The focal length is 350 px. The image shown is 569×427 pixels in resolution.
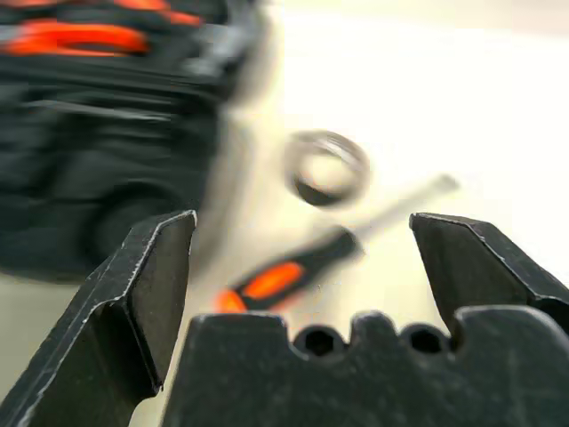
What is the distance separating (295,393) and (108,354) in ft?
0.111

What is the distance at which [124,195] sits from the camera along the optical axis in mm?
197

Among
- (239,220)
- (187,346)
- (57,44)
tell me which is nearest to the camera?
(187,346)

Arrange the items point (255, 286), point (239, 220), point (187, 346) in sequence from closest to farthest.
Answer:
point (187, 346), point (255, 286), point (239, 220)

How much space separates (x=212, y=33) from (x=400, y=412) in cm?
29.2

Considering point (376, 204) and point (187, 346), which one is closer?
point (187, 346)

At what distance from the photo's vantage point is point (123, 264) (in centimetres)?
6.5

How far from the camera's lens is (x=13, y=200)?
194 mm

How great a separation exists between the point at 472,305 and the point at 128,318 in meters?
0.068

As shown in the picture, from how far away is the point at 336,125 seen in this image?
25.0cm

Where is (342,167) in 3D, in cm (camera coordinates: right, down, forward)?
(4.2, -2.9, 23.1)

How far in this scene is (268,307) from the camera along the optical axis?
0.547 feet

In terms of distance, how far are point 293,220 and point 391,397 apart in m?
0.169

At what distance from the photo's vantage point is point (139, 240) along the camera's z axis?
0.236 feet

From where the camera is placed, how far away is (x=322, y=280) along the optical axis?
190 mm

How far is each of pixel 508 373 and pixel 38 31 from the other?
34.5 centimetres

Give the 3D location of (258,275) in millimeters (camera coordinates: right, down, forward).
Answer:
(-10, 31, 172)

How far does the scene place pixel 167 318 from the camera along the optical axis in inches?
2.95

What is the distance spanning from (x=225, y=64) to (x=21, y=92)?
13.8 cm

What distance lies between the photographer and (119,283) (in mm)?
61

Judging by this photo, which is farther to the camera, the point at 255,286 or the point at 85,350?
the point at 255,286

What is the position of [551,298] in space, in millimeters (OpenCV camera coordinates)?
(46, 14, 58)

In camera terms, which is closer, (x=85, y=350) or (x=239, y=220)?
(x=85, y=350)
